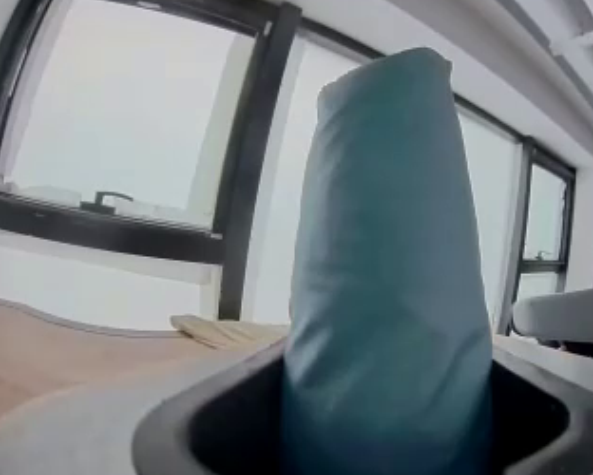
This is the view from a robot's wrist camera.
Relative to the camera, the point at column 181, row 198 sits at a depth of 99.5 cm.
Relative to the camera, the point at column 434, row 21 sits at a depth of 79.0 cm.
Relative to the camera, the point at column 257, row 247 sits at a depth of 108.0 cm.
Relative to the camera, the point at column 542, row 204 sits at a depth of 170.0 cm.
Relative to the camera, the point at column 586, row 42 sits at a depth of 64.8 cm.
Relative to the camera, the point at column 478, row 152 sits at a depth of 140.7 cm.
